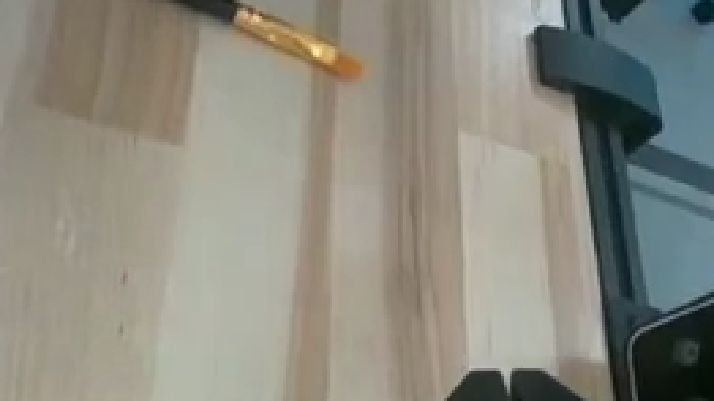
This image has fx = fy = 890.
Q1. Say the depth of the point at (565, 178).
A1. The depth is 30.6 centimetres.

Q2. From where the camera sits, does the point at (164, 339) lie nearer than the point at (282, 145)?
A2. yes

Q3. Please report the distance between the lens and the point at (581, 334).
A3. It's 27.5 centimetres away.

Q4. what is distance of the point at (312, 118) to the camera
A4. Approximately 26.7 centimetres.

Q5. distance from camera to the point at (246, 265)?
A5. It's about 23.2 centimetres away.

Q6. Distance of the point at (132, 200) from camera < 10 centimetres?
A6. no

